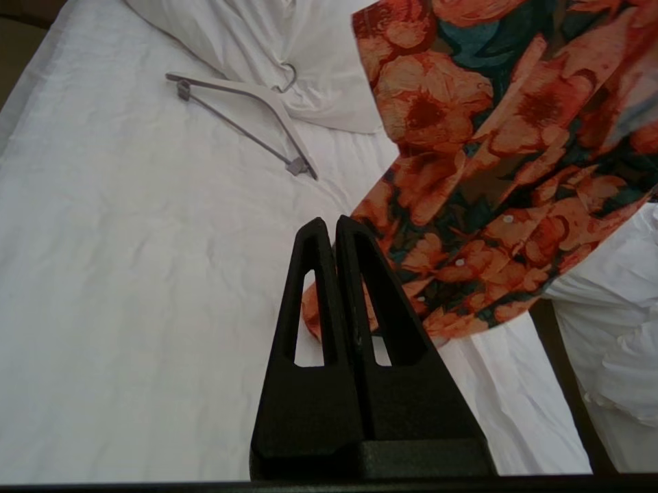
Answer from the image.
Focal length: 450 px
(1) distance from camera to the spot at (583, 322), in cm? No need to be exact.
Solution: 143
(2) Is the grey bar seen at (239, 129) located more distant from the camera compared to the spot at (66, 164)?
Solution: yes
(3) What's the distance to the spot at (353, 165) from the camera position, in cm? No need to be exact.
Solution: 116
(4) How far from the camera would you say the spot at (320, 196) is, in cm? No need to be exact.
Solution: 103
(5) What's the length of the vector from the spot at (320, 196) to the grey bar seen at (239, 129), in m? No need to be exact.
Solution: 0.26
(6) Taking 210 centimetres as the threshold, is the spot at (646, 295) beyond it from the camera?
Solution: no
